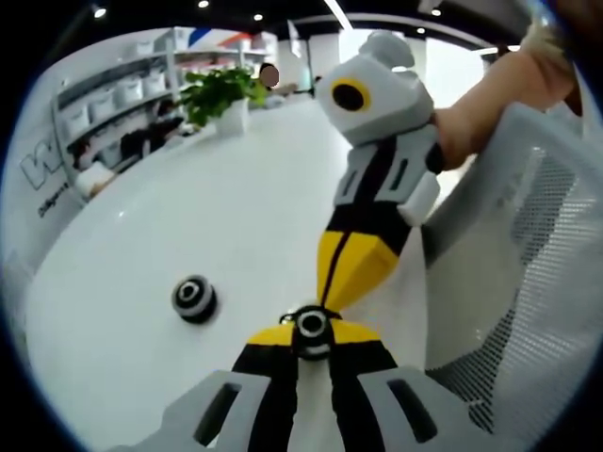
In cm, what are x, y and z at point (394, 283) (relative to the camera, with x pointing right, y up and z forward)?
(7.5, -4.6, 15.9)

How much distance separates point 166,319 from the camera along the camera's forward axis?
0.14 meters

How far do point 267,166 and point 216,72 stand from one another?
54.8 cm

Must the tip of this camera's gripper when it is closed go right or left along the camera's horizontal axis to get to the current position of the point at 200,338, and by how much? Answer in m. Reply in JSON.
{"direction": "left", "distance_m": 0.093}

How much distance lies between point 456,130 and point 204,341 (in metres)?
0.28

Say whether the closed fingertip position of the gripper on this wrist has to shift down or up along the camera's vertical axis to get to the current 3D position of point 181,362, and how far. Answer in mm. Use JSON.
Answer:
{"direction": "down", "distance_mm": 48}

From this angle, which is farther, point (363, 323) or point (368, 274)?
point (363, 323)

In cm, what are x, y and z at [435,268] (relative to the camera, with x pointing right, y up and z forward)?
(14.5, -4.2, 19.1)

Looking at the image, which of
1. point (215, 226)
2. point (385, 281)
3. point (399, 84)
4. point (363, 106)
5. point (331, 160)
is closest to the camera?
point (399, 84)

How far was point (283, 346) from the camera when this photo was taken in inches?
3.28

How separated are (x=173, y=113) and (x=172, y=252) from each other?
2093 mm

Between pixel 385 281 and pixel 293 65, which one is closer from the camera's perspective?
pixel 385 281

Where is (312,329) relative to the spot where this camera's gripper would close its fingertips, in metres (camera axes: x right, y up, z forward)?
(-0.001, -0.007, 0.008)

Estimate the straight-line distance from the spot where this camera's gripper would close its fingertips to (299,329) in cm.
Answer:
1.0

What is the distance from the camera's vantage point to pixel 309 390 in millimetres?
103

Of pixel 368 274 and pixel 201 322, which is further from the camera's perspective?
pixel 201 322

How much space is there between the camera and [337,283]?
106mm

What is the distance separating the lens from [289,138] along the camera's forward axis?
509 mm

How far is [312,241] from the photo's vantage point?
0.21 meters

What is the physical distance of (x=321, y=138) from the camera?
47.9 cm

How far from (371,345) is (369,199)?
84 millimetres

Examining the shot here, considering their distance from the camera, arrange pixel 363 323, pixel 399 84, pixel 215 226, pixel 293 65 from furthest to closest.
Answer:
pixel 293 65
pixel 215 226
pixel 363 323
pixel 399 84

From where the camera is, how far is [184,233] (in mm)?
238

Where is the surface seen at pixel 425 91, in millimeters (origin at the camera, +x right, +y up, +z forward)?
(84, 101, 99)

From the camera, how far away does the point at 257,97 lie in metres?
0.58

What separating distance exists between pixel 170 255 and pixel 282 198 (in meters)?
0.17

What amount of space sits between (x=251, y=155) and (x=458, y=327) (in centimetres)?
48.4
